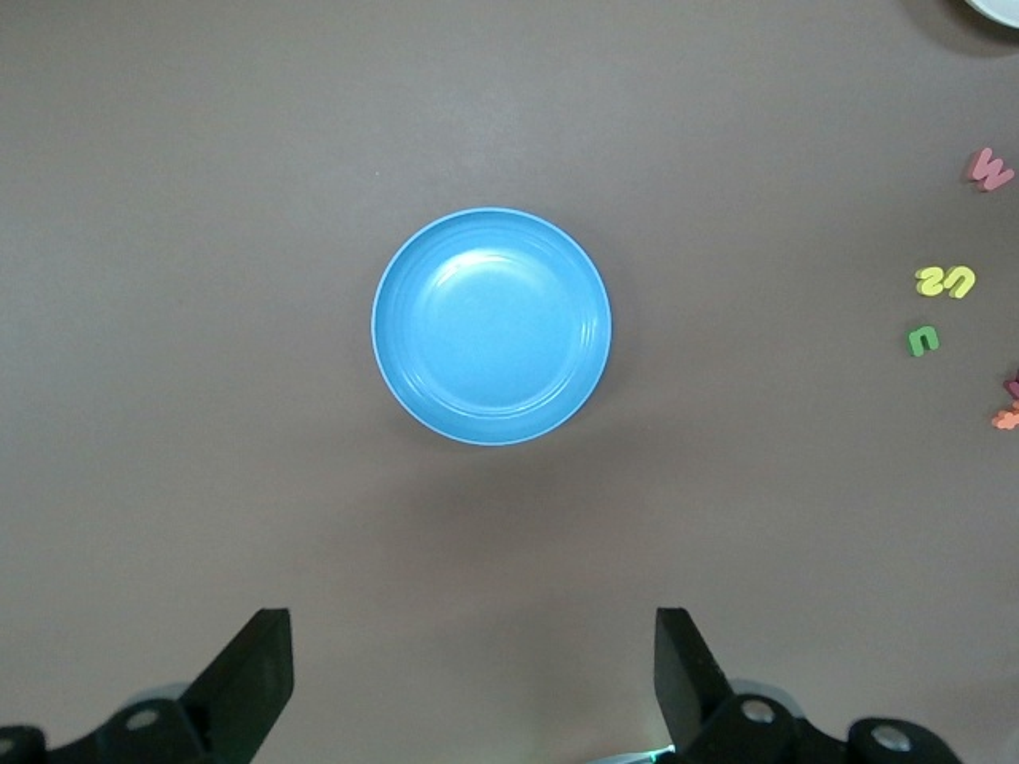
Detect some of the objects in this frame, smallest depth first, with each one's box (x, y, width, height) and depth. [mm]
- pink letter w: [968, 148, 48, 43]; 507 mm
- blue plate: [373, 209, 238, 237]; 525 mm
- yellow letter: [916, 266, 28, 30]; 528 mm
- yellow letter: [944, 266, 32, 33]; 529 mm

